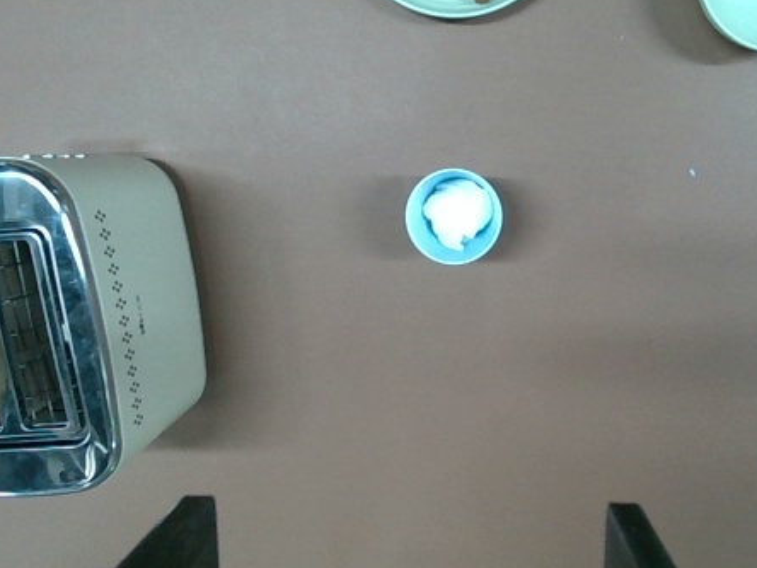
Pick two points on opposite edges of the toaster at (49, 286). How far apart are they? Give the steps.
Actual size ≈ 25.3 cm
Edge pixels: (29, 156), (81, 490)
Size in the image = √((81 - 29)² + (490 - 156)²) = 338 px
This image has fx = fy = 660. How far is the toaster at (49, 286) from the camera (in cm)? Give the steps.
Depth = focal length · actual size / size in the image = 660 · 25.3 / 338 = 49.4 cm
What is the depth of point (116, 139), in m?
0.613
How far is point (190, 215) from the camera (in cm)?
62.5
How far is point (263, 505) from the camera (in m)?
0.682
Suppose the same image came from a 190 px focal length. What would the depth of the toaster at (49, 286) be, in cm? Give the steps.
Depth = focal length · actual size / size in the image = 190 · 25.3 / 338 = 14.2 cm
